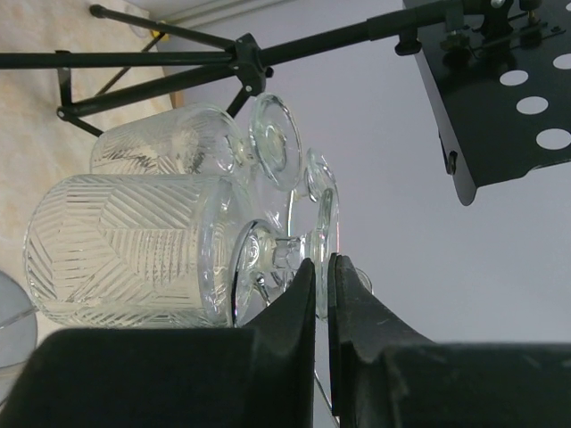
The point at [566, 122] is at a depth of 254 mm.
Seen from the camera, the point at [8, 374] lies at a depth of 386 mm.
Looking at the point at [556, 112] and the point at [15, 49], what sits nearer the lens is the point at [556, 112].
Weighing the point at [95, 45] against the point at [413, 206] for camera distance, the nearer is the point at [95, 45].
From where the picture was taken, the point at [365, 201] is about 751 mm away.
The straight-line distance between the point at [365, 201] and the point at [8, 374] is 580 mm.
